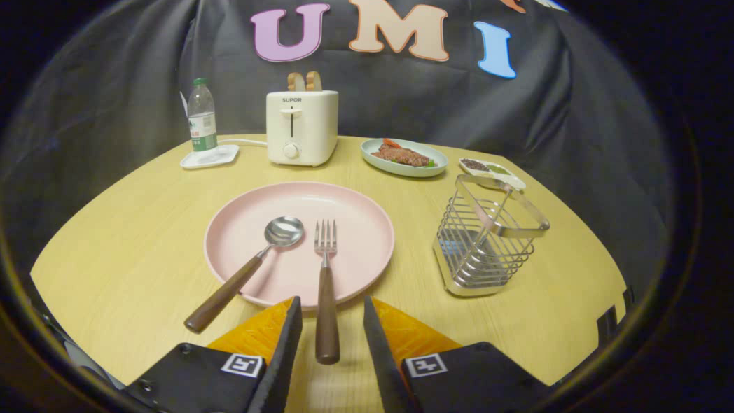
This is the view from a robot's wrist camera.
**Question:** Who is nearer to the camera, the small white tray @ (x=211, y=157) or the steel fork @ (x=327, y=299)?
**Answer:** The nearer one is the steel fork.

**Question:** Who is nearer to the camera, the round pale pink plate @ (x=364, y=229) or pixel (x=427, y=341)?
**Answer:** The nearer one is pixel (x=427, y=341).

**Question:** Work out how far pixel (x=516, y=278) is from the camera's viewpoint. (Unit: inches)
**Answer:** Somewhere near 8.9 in.

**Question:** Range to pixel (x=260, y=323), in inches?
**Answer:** Approximately 3.9 in.

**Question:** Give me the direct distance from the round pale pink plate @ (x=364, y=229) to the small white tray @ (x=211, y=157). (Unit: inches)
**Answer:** Estimated: 15.6 in.

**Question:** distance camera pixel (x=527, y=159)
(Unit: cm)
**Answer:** 78.1 cm.

